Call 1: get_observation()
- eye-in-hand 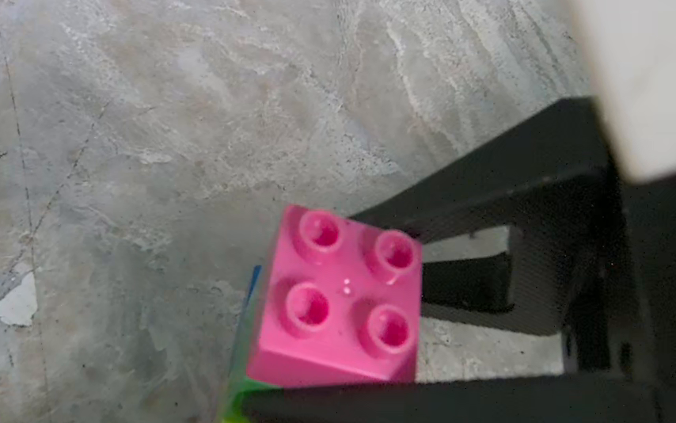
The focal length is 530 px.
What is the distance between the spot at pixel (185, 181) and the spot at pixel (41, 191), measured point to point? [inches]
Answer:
Roughly 2.4 inches in a straight line.
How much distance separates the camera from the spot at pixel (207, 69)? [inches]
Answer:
That's 11.1 inches.
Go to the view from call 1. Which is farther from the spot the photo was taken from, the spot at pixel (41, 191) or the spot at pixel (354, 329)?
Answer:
That's the spot at pixel (41, 191).
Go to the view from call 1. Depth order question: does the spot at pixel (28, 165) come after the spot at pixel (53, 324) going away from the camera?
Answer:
Yes.
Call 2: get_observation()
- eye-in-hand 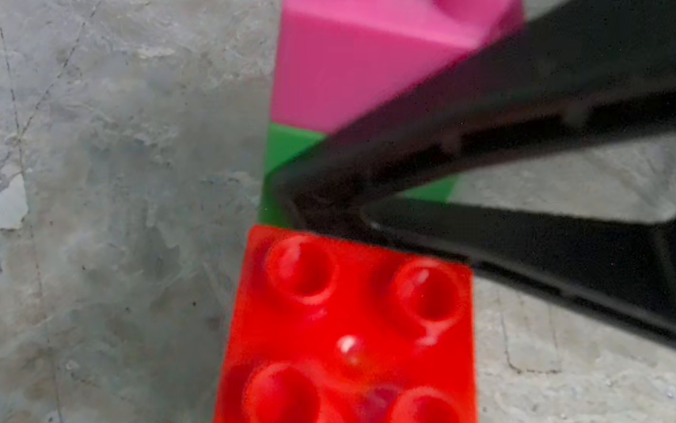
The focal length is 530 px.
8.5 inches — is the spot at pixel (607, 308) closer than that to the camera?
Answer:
Yes.
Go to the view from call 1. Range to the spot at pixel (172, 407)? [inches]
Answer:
Roughly 7.5 inches.
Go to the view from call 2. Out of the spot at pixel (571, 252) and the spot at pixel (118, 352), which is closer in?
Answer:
The spot at pixel (571, 252) is closer.
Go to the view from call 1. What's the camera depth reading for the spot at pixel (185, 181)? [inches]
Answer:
Maybe 9.6 inches.
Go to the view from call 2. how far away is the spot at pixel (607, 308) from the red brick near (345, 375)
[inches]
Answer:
That's roughly 1.9 inches.
